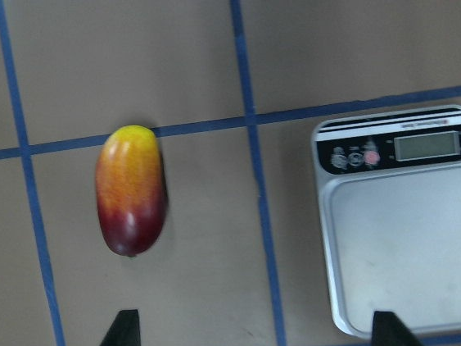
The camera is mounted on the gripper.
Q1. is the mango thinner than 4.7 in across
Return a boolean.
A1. True

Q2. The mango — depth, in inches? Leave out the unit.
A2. 13.3

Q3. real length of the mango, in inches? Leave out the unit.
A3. 4.6

